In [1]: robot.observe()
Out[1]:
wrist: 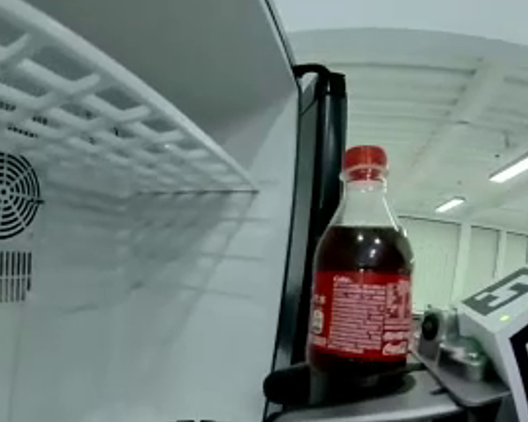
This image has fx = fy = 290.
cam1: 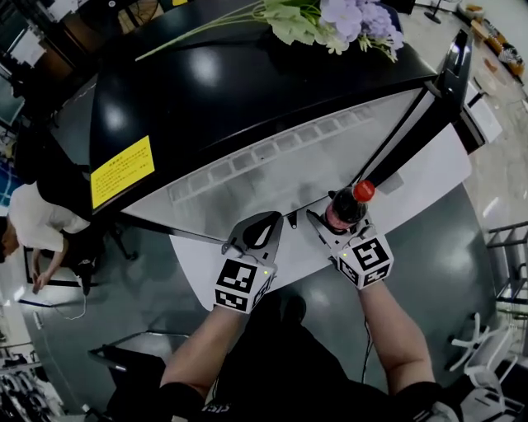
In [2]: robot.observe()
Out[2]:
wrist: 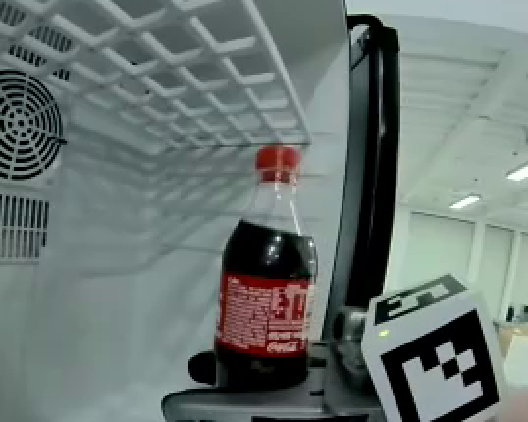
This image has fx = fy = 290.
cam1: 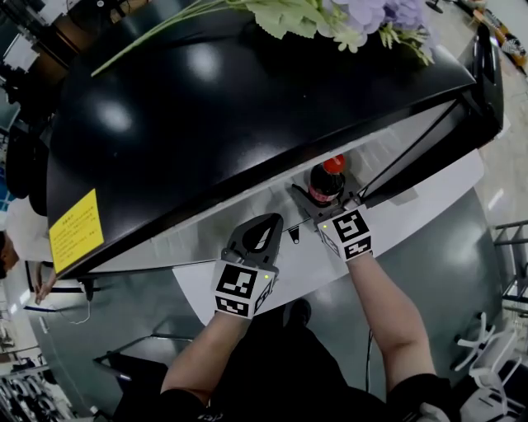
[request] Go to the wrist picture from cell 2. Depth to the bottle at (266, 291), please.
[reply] Around 15.9 cm.
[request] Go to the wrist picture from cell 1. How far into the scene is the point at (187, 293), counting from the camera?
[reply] Around 31.8 cm.
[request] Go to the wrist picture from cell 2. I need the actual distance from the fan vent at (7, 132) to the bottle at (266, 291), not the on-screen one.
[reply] Around 20.3 cm.
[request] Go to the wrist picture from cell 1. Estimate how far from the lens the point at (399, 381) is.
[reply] Around 15.0 cm.
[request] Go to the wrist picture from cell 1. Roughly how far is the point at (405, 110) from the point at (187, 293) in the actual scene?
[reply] Around 328.1 cm.
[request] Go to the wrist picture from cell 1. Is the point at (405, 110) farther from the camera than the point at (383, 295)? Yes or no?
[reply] Yes.
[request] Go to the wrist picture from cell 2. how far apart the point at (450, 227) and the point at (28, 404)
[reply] Around 734.8 cm.
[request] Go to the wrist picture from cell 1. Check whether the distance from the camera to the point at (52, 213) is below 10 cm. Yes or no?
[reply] No.
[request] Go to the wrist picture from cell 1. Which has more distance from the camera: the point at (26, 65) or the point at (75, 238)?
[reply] The point at (75, 238).
